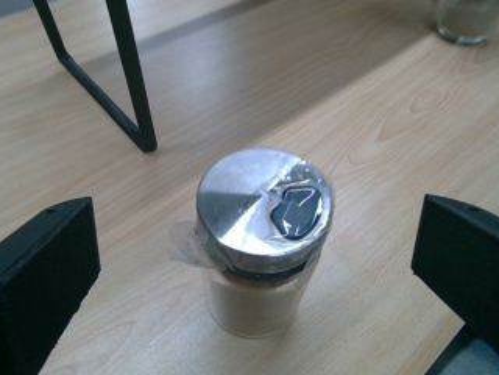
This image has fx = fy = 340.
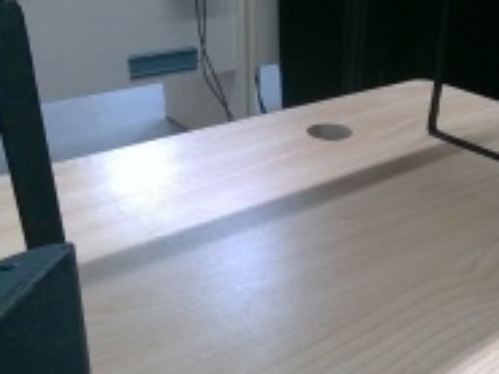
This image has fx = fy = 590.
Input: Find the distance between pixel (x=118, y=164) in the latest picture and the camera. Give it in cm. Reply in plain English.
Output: I'd say 67.0 cm.
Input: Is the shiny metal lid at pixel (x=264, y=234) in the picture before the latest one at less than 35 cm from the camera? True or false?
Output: true
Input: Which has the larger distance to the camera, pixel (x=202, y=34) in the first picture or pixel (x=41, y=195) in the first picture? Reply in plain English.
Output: Pixel (x=202, y=34) in the first picture.
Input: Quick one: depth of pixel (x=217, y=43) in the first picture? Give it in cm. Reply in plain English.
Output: Roughly 54.8 cm.
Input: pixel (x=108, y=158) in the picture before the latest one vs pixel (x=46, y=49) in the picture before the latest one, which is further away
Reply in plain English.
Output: I'd go with pixel (x=46, y=49) in the picture before the latest one.
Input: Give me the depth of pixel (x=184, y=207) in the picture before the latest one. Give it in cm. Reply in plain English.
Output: 35.5 cm.
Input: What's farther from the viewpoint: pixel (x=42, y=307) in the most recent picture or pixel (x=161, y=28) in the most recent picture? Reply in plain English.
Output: Pixel (x=161, y=28) in the most recent picture, it's more distant.
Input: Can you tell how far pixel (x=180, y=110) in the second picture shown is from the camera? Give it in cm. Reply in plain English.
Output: It's 259.8 cm away.
